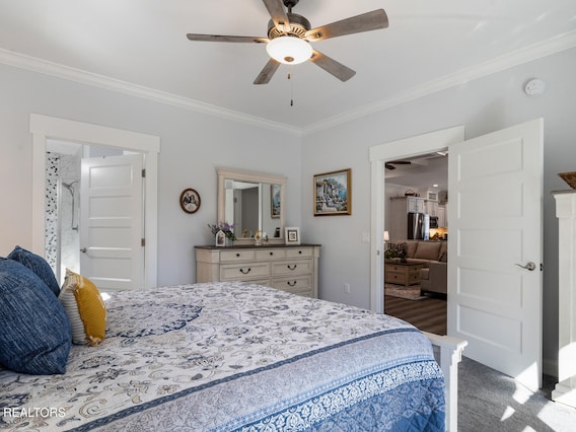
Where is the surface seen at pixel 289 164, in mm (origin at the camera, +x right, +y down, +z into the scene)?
(26, -752, 4904)

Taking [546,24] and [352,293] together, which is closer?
[546,24]

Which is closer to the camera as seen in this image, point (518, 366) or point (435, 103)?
point (518, 366)

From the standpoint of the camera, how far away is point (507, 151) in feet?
8.45

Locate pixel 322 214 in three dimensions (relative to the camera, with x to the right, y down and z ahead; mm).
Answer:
(489, -21, 4623)

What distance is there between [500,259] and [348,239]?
6.22ft

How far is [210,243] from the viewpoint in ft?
13.5

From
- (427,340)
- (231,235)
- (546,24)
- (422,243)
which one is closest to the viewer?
(427,340)

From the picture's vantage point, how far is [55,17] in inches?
94.7

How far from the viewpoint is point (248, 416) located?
853mm

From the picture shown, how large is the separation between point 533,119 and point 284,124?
296 cm

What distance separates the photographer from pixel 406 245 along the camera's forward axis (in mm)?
7367

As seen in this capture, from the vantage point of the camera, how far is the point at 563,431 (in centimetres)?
182

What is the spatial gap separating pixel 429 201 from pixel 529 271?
324 inches

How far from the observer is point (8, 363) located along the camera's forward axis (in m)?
0.98

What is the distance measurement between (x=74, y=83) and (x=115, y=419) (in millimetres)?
3430

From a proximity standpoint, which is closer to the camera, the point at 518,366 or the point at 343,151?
the point at 518,366

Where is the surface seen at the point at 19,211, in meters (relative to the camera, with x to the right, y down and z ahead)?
(-2.33, -0.04, 2.98)

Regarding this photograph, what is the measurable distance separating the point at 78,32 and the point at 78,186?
367 centimetres

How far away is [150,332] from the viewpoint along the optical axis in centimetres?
139

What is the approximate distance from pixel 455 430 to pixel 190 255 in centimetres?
316

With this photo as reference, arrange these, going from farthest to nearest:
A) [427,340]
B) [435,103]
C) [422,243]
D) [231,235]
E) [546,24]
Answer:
1. [422,243]
2. [231,235]
3. [435,103]
4. [546,24]
5. [427,340]

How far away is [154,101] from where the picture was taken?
12.2 feet
